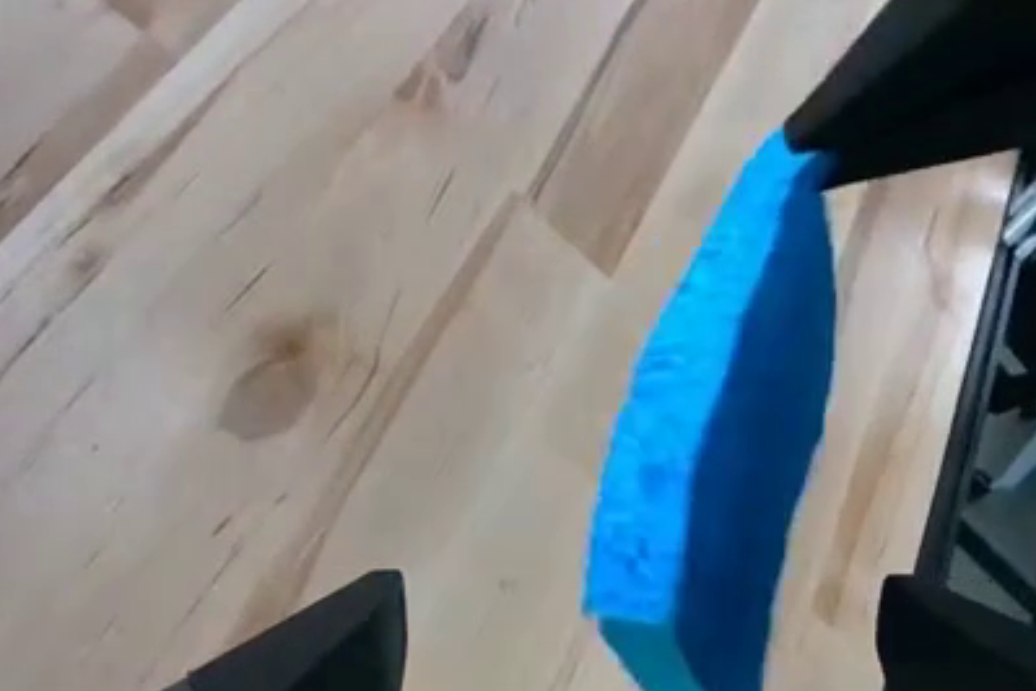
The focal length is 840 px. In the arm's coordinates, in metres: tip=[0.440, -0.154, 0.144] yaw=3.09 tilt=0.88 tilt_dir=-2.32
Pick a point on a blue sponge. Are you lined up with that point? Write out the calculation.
Blue sponge: pixel (717, 429)
Where the gripper would land if lowered vertically: (659, 618)
Error right in the image ≈ 0.006 m
Error up in the image ≈ 0.025 m
Image right, in the arm's axes = (cos(yaw), sin(yaw)) = (cos(3.09), sin(3.09)) = (-0.999, 0.052)
Image up, in the arm's axes = (-sin(yaw), cos(yaw)) = (-0.052, -0.999)
Move = error right × image right + error up × image up = 0.006 × (-0.999, 0.052) + 0.025 × (-0.052, -0.999) = (-0.007, -0.025) m
Target = tip + move = (0.440, -0.154) + (-0.007, -0.025) = (0.433, -0.179) m
Distance to move = √((-0.007)² + (-0.025)²) = 0.026 m
Lined up (within 0.02 m)? 0.026 ≥ 0.02, so no
